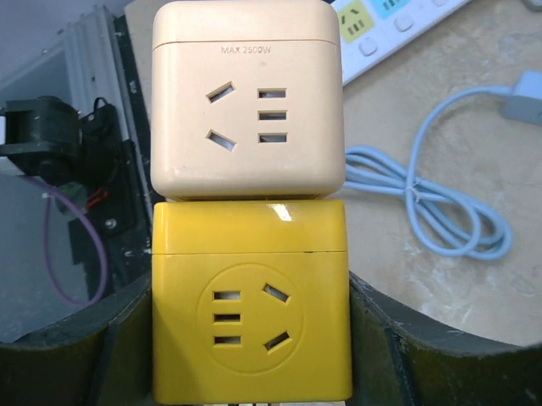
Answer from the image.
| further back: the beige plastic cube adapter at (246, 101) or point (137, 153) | point (137, 153) |
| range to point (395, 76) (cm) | 41.1 |
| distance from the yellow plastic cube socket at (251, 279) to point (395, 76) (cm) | 37.6 |
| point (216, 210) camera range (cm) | 10.5 |
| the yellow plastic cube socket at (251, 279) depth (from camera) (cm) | 10.2 |
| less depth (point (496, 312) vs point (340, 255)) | point (340, 255) |
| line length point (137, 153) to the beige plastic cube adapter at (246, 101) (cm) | 46.1 |
